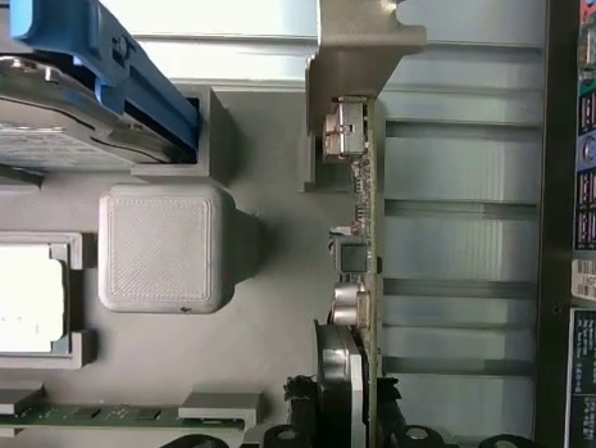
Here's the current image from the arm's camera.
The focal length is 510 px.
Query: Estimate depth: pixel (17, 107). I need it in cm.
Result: 12.6 cm
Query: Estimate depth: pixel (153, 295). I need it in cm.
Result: 11.0 cm
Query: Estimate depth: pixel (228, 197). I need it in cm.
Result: 11.7 cm
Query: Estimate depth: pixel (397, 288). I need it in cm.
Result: 25.4 cm
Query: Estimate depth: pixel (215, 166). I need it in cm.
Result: 22.5 cm
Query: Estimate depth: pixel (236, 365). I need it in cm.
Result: 25.1 cm
